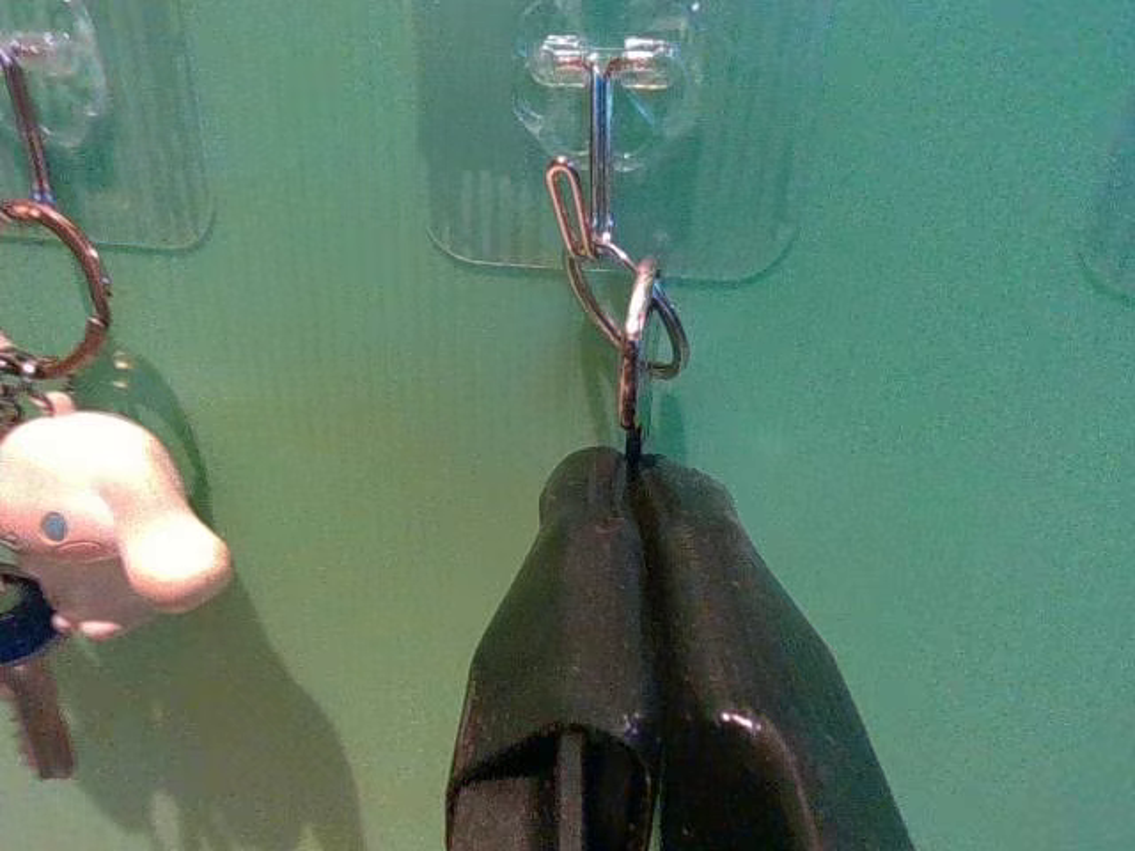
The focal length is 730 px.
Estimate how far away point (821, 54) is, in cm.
9.6
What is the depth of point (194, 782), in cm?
18.2
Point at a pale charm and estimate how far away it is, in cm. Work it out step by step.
Position in the image: (98, 522)
Edges: (24, 568), (178, 471)
Span in pixels = sqrt((178 - 24)**2 + (568 - 471)**2) = 182 px
True span ~ 3.3 cm
Depth = focal length * true span / span in pixels = 730 * 3.3 / 182 = 13.2 cm
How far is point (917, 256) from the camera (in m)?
0.104
